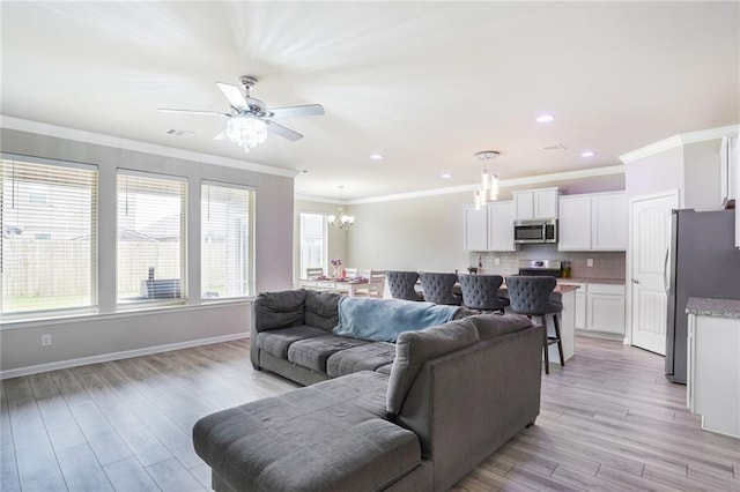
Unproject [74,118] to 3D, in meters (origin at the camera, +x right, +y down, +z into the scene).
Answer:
(-3.07, -1.33, 3.97)

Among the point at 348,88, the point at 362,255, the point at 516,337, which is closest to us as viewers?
the point at 516,337

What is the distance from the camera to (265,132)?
307 centimetres

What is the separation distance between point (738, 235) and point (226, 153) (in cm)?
563

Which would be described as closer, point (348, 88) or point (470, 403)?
point (470, 403)

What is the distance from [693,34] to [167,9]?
3.16 metres

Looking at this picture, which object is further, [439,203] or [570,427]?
[439,203]

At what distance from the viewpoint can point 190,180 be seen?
210 inches

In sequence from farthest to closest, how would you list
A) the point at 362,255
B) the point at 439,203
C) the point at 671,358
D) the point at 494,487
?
the point at 362,255 → the point at 439,203 → the point at 671,358 → the point at 494,487

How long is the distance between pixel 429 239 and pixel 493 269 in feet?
5.40

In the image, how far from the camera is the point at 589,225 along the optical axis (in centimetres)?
605

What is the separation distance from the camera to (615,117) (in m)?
3.82

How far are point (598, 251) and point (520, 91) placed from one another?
402 cm

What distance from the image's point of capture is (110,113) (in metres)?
3.83

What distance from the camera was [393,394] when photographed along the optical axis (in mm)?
2021

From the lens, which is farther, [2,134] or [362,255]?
[362,255]

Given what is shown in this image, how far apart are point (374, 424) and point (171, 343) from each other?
418 centimetres

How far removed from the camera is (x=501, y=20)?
7.31ft

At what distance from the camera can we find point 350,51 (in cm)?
259

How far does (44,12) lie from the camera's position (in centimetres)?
218

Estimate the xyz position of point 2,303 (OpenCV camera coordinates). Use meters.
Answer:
(-3.84, 0.60, 3.99)

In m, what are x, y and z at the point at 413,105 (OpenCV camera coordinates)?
(0.40, -1.31, 3.54)

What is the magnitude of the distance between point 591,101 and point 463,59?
150 centimetres
